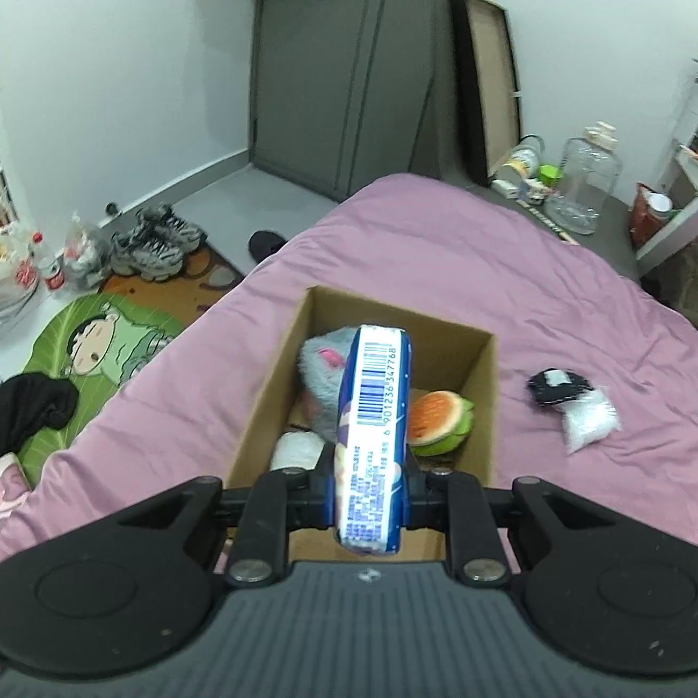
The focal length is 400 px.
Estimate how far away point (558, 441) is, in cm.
35.9
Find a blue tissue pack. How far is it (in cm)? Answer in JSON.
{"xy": [375, 423], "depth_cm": 11.6}
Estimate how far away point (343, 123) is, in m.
1.207
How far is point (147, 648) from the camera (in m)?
0.037
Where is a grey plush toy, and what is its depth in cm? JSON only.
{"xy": [321, 370], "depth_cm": 29.4}
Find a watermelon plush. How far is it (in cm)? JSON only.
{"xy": [438, 422], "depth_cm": 29.8}
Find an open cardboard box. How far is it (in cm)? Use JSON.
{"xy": [479, 376], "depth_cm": 31.2}
